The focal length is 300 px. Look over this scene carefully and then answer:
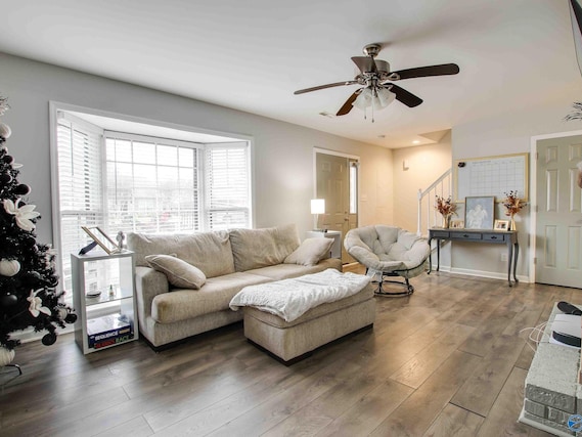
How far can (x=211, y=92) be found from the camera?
11.6 feet

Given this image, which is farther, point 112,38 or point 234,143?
point 234,143

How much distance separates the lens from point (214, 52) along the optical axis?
8.52 feet

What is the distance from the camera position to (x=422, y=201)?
604 centimetres

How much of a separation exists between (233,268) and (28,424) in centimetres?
205

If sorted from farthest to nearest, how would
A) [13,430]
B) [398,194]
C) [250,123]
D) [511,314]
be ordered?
[398,194] → [250,123] → [511,314] → [13,430]

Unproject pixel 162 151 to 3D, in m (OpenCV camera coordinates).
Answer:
(-1.65, -0.85, 3.97)

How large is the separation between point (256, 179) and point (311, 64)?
1.92 meters

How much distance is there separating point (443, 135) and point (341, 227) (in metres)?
2.84

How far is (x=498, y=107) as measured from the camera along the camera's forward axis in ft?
13.3

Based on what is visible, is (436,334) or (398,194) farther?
(398,194)

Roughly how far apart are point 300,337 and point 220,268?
4.77ft

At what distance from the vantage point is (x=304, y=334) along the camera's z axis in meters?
2.24

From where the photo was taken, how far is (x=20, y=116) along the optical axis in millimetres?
2672

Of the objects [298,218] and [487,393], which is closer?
[487,393]

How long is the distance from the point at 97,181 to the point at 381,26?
127 inches

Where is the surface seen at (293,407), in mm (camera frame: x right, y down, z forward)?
(14, 1075, 1727)

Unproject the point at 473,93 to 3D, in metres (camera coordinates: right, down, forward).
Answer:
(2.15, -1.47, 3.50)

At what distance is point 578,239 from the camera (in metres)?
3.89

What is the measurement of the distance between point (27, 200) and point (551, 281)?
6.18 m

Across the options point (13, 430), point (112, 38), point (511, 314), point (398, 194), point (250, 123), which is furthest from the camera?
point (398, 194)

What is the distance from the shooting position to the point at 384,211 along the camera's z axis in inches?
264

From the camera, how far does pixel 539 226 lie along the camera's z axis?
420 centimetres
